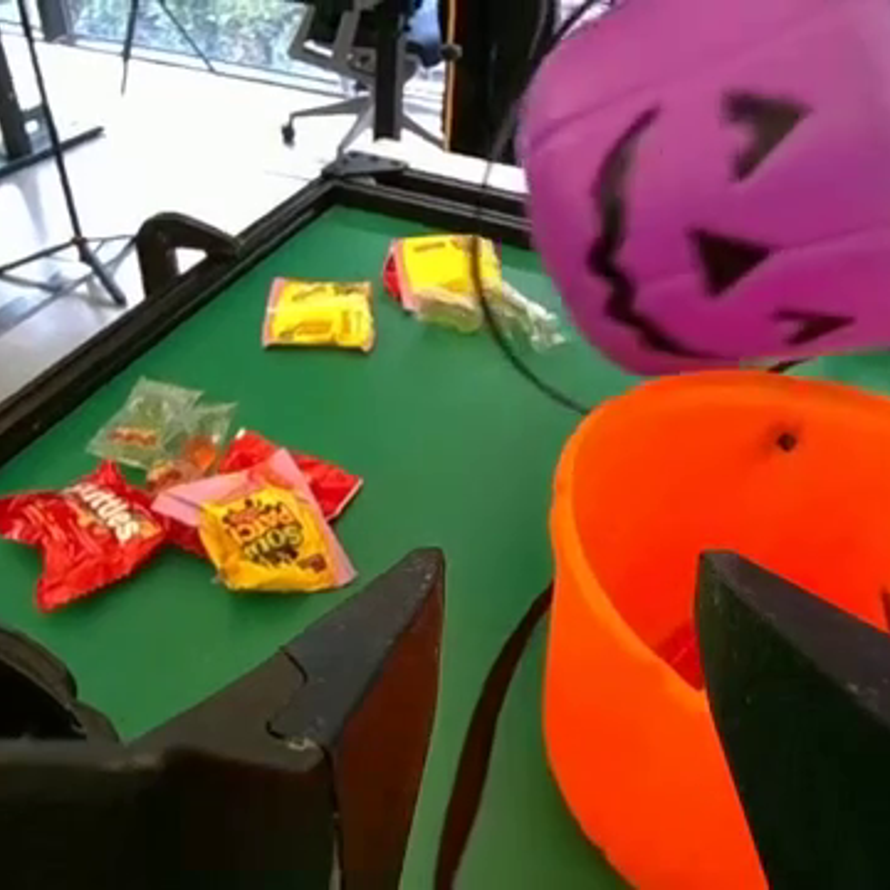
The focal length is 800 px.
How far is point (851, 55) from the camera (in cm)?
22.3
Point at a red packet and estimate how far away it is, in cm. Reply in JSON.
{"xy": [97, 530], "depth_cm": 37.1}
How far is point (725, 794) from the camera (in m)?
0.198
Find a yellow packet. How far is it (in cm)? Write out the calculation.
Location: (317, 312)
Edge pixels: (269, 311), (372, 316)
Apparent size = sqrt((372 - 269)^2 + (316 - 311)^2) = 103 px
True size ≈ 7.0 cm
Depth = focal length * true size / apparent size = 800 * 7.0 / 103 = 54.4 cm
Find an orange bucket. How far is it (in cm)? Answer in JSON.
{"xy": [777, 468], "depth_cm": 30.9}
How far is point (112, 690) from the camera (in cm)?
32.8
